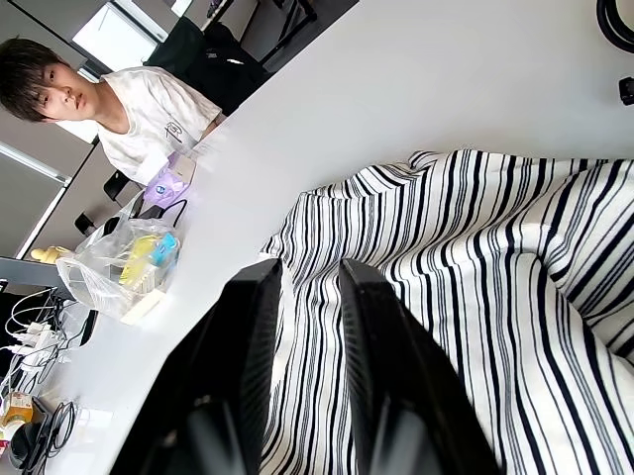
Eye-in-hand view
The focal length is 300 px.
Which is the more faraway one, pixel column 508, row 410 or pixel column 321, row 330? Pixel column 321, row 330.
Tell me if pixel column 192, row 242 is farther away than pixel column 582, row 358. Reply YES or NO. YES.
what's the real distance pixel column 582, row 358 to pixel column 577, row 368 0.6 cm.
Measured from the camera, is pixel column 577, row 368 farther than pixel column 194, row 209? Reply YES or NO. NO.
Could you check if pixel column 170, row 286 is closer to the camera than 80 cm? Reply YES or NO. YES.
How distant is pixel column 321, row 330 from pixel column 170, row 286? 37.3 cm.
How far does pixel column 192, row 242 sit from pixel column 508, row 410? 53.0 cm.
